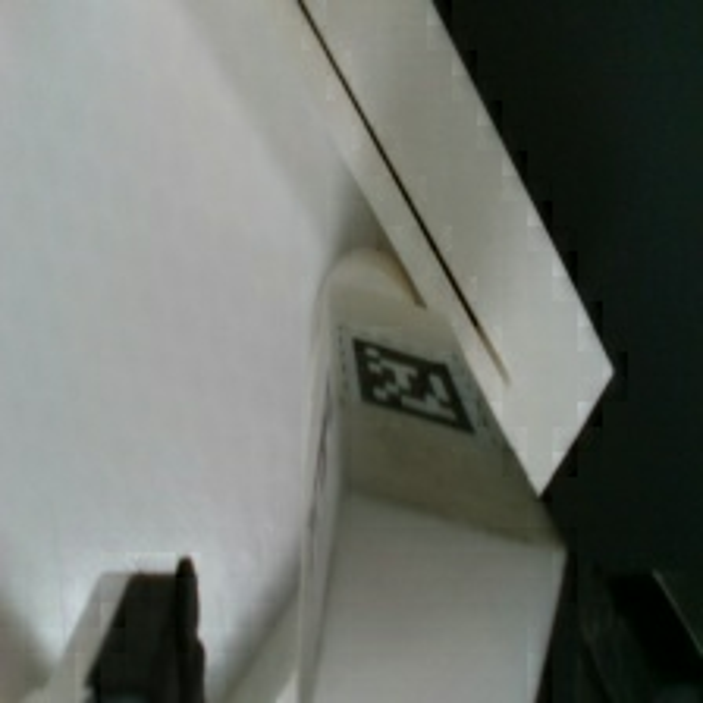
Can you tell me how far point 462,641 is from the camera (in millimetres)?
66

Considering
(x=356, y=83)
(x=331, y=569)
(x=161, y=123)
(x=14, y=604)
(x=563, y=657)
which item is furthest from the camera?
(x=563, y=657)

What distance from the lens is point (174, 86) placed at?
0.13 metres

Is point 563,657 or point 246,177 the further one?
point 563,657

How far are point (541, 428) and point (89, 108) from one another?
0.427ft

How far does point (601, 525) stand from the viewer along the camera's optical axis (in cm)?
17.0

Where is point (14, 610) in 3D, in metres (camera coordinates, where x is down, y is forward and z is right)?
(0.047, 0.157, -0.109)

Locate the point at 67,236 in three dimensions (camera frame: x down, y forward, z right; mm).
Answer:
(-17, 139, -81)

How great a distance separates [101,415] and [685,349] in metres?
0.18

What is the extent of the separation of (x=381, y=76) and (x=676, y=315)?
0.361 ft

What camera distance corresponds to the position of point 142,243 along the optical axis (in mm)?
141

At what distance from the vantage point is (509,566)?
6.4 cm

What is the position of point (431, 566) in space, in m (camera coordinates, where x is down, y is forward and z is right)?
(0.016, 0.063, 0.010)

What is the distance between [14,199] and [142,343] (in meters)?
0.04

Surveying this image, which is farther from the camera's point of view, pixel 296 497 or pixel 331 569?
pixel 296 497

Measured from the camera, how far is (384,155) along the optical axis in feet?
0.38

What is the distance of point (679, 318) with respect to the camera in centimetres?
15.8

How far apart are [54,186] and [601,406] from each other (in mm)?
168

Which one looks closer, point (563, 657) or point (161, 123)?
point (161, 123)

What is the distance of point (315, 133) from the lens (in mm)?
139

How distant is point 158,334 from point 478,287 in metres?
0.09

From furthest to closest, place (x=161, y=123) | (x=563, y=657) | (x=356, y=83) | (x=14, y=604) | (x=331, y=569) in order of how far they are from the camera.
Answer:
(x=563, y=657) > (x=14, y=604) > (x=161, y=123) > (x=356, y=83) > (x=331, y=569)

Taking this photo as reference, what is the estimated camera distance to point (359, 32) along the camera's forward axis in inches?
4.36
